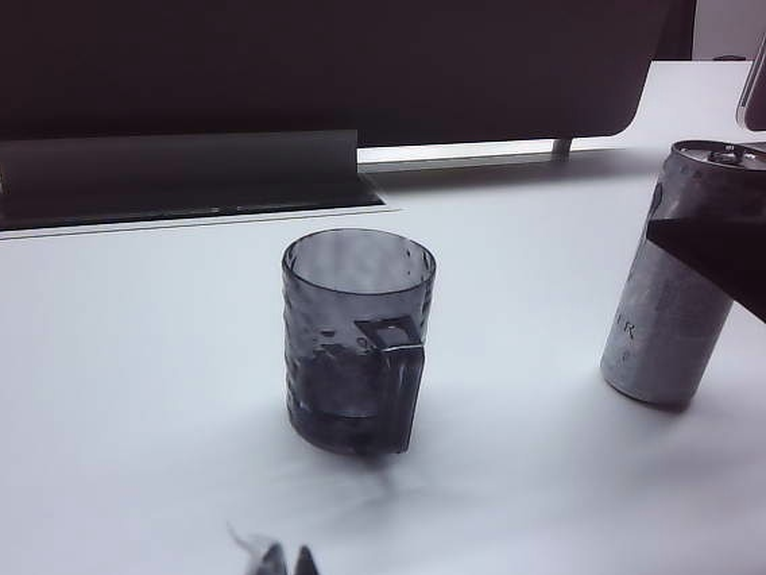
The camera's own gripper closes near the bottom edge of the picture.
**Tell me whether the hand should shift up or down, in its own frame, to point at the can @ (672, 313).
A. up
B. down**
B

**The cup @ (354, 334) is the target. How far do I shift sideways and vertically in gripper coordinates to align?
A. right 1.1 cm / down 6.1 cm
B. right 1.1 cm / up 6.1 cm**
A

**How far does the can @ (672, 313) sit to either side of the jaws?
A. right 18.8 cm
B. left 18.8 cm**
A

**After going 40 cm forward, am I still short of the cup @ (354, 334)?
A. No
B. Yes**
A

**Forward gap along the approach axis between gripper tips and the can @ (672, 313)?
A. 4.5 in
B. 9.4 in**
B

